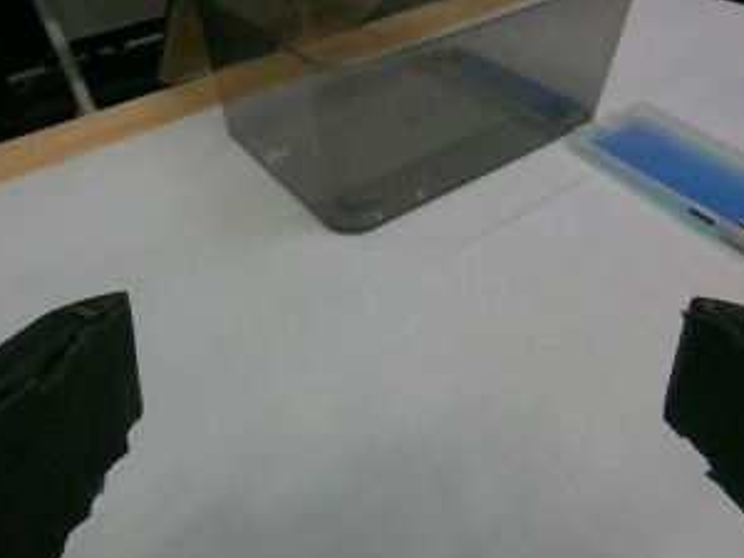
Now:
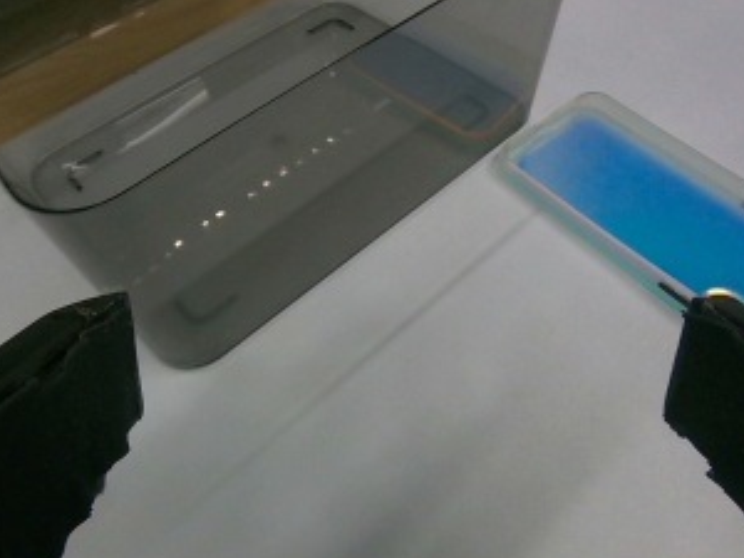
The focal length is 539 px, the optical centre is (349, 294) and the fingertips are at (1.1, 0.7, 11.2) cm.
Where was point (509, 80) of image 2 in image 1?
[579, 95]
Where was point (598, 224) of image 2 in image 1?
[649, 176]
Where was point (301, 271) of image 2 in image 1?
[429, 183]
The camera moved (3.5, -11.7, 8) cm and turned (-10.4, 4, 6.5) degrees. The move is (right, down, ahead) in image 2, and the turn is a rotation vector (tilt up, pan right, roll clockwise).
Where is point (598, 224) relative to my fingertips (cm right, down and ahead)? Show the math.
Same point in image 1: (649, 176)
Lens distortion: small
With the camera's turn undone = (649, 176) rotated by (10.4, -4, -6.5) degrees = (598, 42)
Parallax in y = 42 - 224 = -182 px
Pixels from centre = 42 - 294 = -252 px
Depth = (focal length * move down - pixels from centre * move ahead) / parallax = (539 * (-11.7) - (-252) * 8) / (-182) = (-6306.3 - (-2016)) / (-182) = -4290.3 / (-182) = 23.6 cm
Right of the camera = (x - centre x) * depth / focal length = (598 - 349) * 23.6 / 539 = 10.9 cm
Down from the camera = (y - centre y) * depth / focal length = (224 - 294) * 23.6 / 539 = -3.1 cm
Offset = (right, down, depth) - fingertips = (10.9, -3.1, 23.6) - (1.1, 0.7, 11.2) = (9.8, -3.8, 12.4) cm
Between the fingers? no
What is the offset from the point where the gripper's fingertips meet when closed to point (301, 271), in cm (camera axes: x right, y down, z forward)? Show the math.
Same point in image 1: (429, 183)
Lens distortion: small
With the camera's turn undone = (429, 183) rotated by (10.4, -4, -6.5) degrees = (375, 70)
Parallax in y = 70 - 271 = -201 px
Pixels from centre = 70 - 294 = -224 px
Depth = (focal length * move down - pixels from centre * move ahead) / parallax = (539 * (-11.7) - (-224) * 8) / (-201) = (-6306.3 - (-1792)) / (-201) = -4514.3 / (-201) = 22.5 cm
Right of the camera = (x - centre x) * depth / focal length = (301 - 349) * 22.5 / 539 = -2.0 cm
Down from the camera = (y - centre y) * depth / focal length = (271 - 294) * 22.5 / 539 = -1.0 cm
Offset = (right, down, depth) - fingertips = (-2.0, -1.0, 22.5) - (1.1, 0.7, 11.2) = (-3.1, -1.7, 11.3) cm
Between the fingers? no
